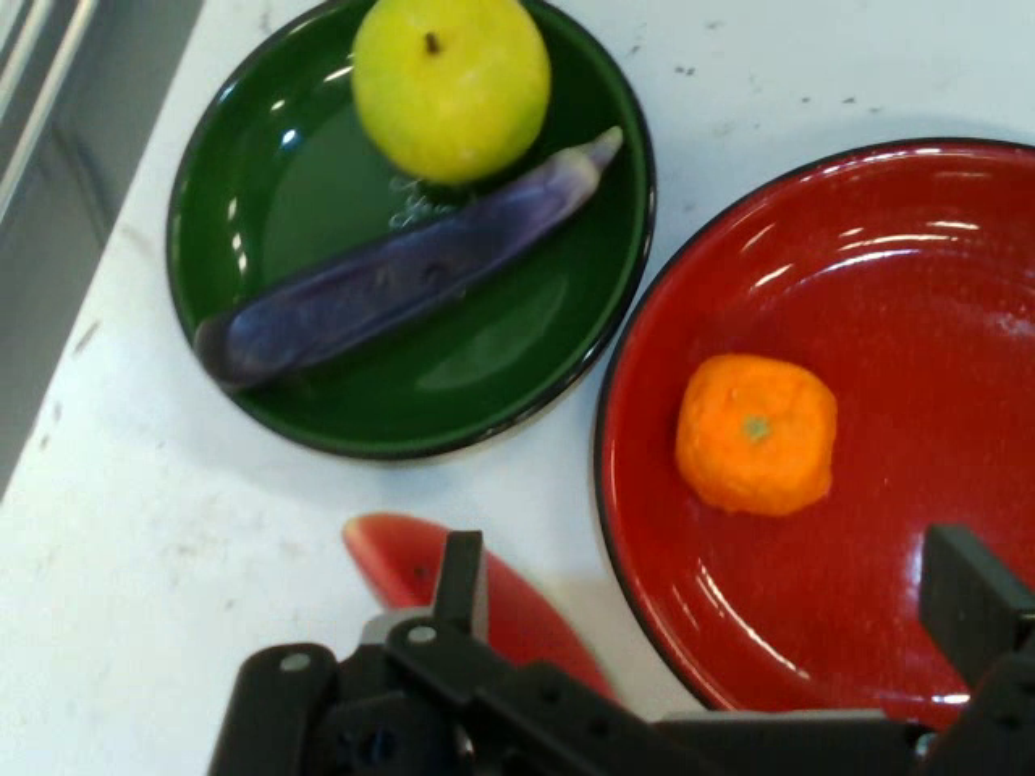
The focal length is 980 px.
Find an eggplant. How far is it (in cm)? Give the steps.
Location: (388, 285)
Edges: (204, 366), (596, 186)
Apparent size = √((596 - 204)² + (366 - 186)²) = 431 px
Actual size ≈ 18.0 cm
Depth = focal length × actual size / apparent size = 980 × 18.0 / 431 = 40.9 cm
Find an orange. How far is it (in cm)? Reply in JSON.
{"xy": [756, 434], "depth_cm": 35.0}
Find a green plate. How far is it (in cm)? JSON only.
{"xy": [275, 178], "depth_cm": 47.4}
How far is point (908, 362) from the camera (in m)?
0.393
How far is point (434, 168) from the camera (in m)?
0.410
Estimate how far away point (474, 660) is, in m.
0.121
